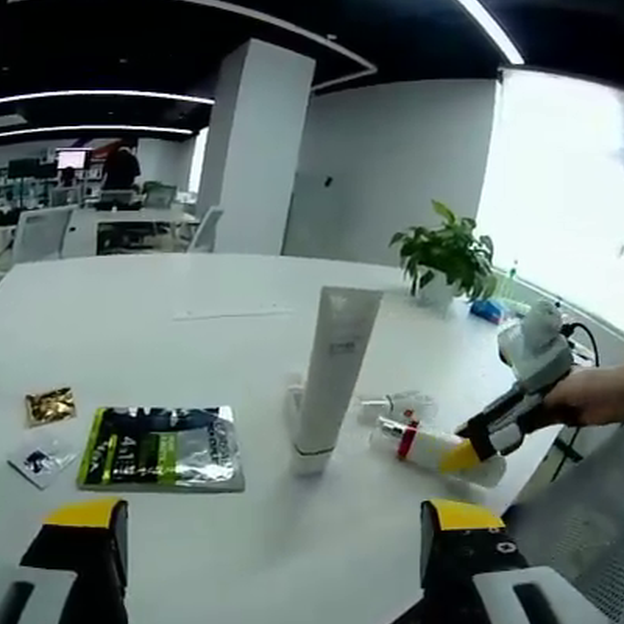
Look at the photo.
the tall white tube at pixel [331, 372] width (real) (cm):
4
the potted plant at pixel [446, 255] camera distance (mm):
920
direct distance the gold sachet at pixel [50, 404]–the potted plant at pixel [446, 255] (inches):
42
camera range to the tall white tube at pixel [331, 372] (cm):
26
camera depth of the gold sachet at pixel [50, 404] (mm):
328
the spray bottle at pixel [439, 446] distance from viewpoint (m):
0.32
